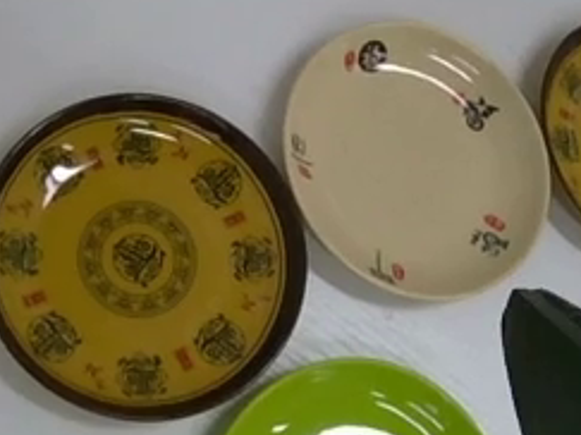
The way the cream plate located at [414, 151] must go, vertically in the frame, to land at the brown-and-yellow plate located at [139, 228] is down.
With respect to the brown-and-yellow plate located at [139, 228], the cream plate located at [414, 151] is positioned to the right in the frame.
